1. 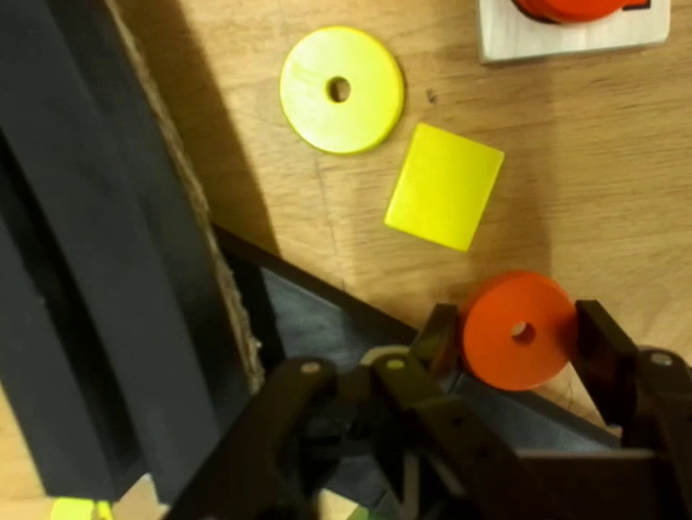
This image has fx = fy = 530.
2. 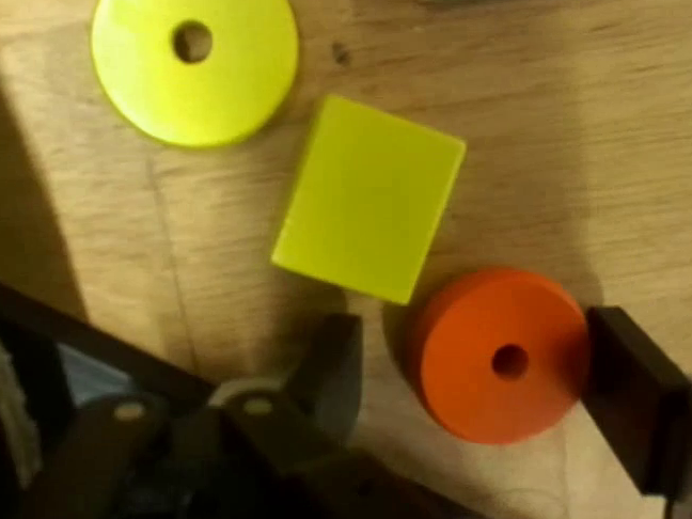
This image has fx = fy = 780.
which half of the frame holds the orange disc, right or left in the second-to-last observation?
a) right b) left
a
